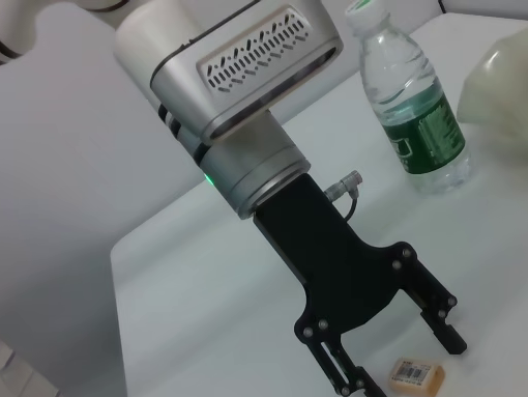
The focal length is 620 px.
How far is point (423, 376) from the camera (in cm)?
40.0
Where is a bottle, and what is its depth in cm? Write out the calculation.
Pixel: (409, 107)
Opposite edges: (372, 107), (438, 79)
Span in the image = √((438 - 372)² + (107 - 79)²) = 72 px
Actual span ≈ 5.9 cm
Distance = focal length · actual span / span in the image = 620 · 5.9 / 72 = 50.8 cm
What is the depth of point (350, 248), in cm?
36.7
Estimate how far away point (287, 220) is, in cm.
36.0
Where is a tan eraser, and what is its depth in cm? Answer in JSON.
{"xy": [416, 376], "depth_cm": 40.3}
